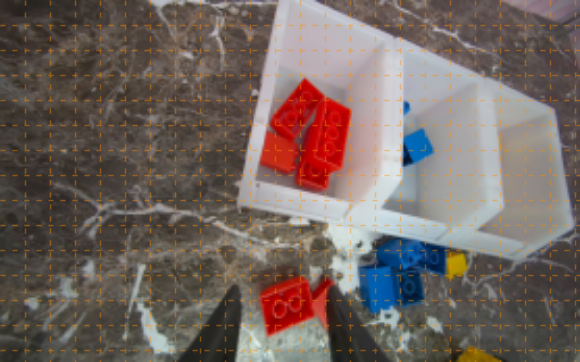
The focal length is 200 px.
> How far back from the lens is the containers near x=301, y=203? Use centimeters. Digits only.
19
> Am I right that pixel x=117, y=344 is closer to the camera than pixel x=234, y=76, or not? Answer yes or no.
yes
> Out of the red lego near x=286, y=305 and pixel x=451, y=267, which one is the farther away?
pixel x=451, y=267
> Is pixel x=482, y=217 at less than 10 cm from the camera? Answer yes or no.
no
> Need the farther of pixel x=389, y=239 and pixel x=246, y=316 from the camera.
pixel x=389, y=239
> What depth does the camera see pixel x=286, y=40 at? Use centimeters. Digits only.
22
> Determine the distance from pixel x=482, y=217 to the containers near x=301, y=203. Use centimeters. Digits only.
19
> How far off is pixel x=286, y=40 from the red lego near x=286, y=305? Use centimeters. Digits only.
25
